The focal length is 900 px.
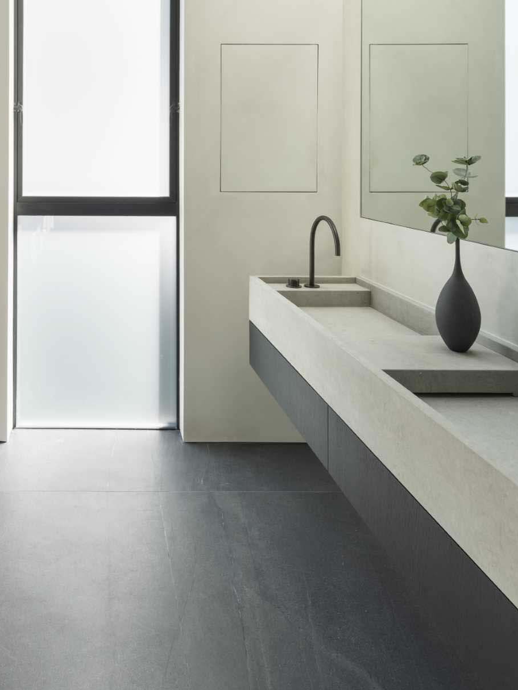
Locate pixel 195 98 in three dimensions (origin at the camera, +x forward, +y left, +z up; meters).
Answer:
(4.17, 0.30, 1.17)

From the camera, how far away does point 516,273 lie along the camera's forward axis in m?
2.40

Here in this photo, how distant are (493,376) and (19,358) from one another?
2.88 metres

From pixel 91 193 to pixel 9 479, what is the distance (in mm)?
1434

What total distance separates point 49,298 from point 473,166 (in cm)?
264

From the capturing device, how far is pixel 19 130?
14.5 feet

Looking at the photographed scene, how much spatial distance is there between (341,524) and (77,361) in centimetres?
173

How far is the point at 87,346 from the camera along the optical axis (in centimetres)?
459

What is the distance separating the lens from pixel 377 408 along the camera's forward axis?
222cm

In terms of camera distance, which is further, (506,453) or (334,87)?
(334,87)

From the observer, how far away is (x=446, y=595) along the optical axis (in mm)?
1849

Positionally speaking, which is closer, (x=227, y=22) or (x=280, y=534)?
(x=280, y=534)

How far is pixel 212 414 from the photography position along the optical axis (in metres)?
4.46

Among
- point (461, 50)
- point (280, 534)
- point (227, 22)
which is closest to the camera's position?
point (461, 50)

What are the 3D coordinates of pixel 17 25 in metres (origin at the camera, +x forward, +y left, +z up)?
(4.33, 1.21, 1.60)

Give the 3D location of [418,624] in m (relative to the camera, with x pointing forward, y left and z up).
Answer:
(2.80, -0.47, -0.80)

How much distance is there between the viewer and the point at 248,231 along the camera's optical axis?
14.1 feet

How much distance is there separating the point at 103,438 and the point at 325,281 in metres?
1.38

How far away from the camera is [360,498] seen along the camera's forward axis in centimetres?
248

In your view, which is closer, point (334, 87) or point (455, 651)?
point (455, 651)

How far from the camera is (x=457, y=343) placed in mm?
2565

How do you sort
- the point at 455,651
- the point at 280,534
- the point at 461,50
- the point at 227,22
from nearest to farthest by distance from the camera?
the point at 455,651 → the point at 461,50 → the point at 280,534 → the point at 227,22

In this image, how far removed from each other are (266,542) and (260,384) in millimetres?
1210
